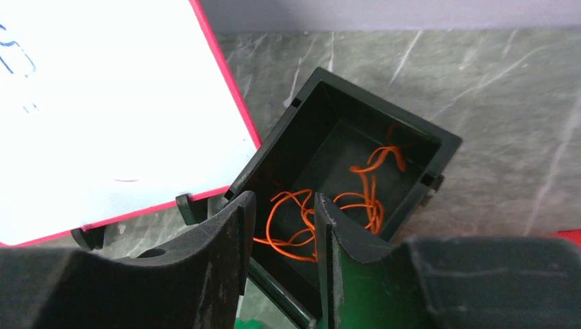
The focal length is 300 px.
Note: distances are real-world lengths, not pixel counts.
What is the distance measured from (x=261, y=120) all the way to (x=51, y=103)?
7.92 inches

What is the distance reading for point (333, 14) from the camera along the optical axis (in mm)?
314

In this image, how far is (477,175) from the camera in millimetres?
250

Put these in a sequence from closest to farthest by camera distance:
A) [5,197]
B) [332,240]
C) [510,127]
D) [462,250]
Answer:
1. [462,250]
2. [332,240]
3. [510,127]
4. [5,197]

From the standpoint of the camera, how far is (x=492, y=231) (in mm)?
236

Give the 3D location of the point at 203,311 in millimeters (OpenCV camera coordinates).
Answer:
(-21, 34, 67)

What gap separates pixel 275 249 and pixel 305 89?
5.78 inches

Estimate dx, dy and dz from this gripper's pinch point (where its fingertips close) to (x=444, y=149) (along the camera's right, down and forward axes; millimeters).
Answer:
(102, -27, 41)

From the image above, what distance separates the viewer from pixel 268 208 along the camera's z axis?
0.280m

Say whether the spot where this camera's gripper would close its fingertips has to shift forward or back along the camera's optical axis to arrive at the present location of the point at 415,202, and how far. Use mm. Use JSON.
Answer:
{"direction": "forward", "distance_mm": 38}

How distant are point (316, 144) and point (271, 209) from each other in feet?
0.245

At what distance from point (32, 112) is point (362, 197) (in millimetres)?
330

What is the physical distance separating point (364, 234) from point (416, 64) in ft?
0.837

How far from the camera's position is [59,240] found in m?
0.389

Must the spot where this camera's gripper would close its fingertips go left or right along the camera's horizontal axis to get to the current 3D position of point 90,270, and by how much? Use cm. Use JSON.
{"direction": "left", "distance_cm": 1.9}

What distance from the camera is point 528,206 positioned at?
0.232 meters

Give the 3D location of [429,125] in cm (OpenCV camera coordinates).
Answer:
(9.0, -2.5, 19.9)

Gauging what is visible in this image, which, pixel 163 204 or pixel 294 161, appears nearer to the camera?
pixel 294 161

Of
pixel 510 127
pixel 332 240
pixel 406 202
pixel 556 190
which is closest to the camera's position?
pixel 332 240

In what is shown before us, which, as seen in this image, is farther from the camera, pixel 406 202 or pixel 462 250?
pixel 406 202

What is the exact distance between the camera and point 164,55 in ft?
0.772

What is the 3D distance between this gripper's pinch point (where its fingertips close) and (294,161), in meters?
0.124

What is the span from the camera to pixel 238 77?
362 millimetres

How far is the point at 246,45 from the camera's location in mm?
370

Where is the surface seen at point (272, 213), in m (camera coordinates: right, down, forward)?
(-0.022, 0.048, 0.281)

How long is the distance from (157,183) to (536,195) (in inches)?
13.07
